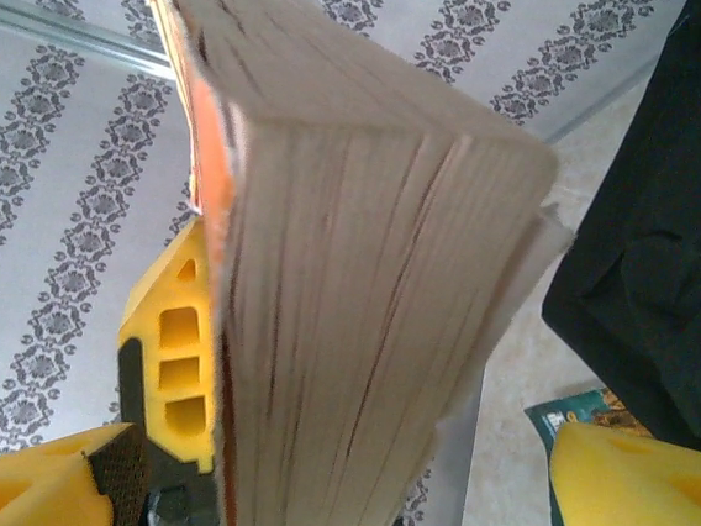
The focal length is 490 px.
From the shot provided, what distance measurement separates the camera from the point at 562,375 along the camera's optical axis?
1.808ft

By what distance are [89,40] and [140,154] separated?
0.19 meters

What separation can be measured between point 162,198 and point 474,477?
60.0cm

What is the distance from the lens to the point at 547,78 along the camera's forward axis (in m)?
0.63

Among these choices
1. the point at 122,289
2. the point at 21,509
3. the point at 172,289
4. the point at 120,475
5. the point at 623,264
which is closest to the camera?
the point at 21,509

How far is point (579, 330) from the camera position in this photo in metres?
0.38

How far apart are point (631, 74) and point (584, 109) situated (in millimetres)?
78

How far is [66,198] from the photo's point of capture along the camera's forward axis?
683 mm

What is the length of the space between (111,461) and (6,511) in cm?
2.0

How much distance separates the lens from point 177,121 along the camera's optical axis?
2.441ft

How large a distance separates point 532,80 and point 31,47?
2.383 ft

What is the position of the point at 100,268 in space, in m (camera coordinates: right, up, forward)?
(-0.351, -0.008, 0.675)

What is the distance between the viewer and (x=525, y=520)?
542mm

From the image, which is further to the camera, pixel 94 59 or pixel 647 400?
pixel 94 59

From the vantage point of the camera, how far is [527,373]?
61.7 cm

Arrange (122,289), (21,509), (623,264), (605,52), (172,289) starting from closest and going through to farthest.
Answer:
(21,509)
(172,289)
(623,264)
(605,52)
(122,289)

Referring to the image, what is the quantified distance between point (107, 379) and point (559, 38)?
0.71 m

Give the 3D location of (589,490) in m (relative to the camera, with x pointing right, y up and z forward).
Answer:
(0.040, -0.038, 0.080)

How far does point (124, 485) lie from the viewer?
86 millimetres

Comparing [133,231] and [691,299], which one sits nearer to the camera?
[691,299]

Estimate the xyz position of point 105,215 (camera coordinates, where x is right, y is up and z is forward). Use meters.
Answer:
(-0.352, 0.068, 0.691)

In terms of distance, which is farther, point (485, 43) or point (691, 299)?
point (485, 43)

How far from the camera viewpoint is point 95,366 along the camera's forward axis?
0.65 metres
